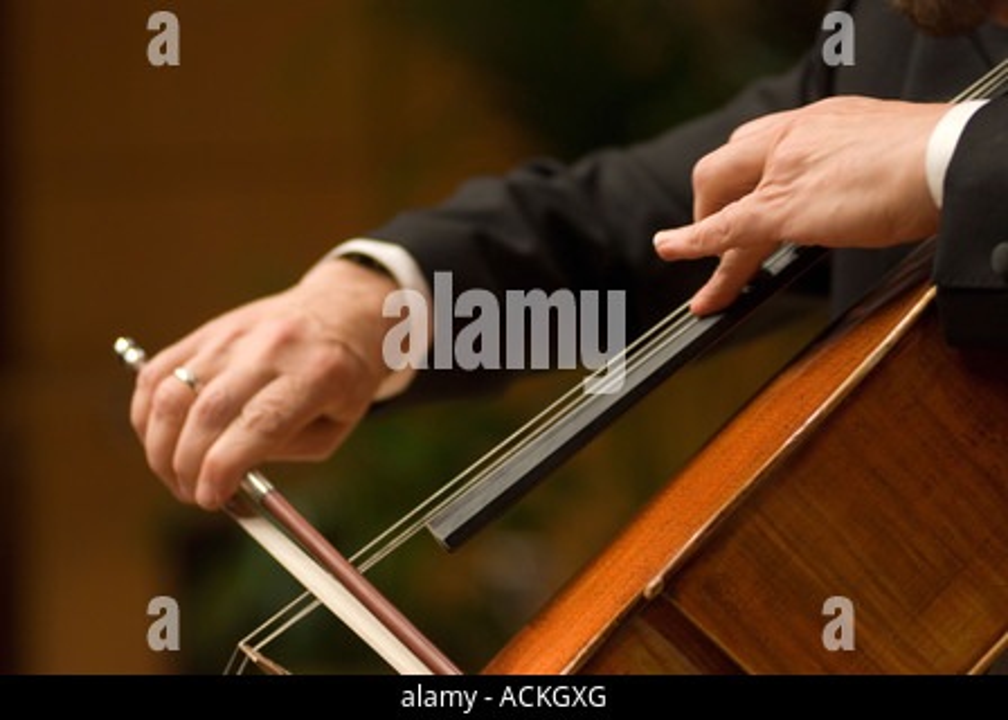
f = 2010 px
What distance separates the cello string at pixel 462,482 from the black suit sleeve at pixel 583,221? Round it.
approx. 8 in
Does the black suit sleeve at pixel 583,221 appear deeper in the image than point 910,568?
yes
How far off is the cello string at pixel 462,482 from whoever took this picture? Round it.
approx. 38 in
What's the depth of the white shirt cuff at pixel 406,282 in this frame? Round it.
approx. 40 in
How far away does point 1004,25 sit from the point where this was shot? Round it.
approx. 34 in
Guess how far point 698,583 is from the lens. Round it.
approx. 31 in
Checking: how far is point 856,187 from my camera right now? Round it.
approx. 31 in
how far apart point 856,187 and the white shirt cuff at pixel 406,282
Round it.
approx. 12 in
